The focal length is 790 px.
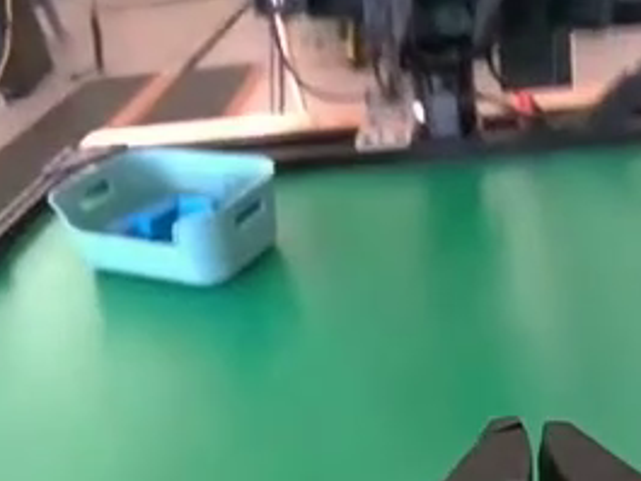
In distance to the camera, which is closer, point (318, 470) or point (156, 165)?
point (318, 470)

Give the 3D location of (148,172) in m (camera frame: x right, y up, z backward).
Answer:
(-0.138, 0.054, -0.694)

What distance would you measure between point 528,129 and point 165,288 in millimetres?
354

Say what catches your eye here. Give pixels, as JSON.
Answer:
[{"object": "light blue tray", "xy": [168, 213]}]

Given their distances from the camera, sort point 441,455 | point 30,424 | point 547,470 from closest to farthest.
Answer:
point 547,470 < point 441,455 < point 30,424

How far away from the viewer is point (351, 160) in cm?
75.5

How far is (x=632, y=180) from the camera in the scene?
0.64 metres

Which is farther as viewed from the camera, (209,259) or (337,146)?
(337,146)

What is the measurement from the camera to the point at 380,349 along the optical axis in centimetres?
49.1

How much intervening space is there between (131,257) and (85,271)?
7.8cm

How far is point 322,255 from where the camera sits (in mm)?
617

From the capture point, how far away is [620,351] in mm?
436

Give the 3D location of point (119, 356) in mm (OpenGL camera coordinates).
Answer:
(-130, -78, -545)

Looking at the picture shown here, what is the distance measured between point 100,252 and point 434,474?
0.34 meters

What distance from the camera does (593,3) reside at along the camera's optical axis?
468mm

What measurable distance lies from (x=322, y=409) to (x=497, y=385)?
100mm

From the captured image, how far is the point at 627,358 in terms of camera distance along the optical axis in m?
0.43

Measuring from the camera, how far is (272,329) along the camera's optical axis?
1.755 feet
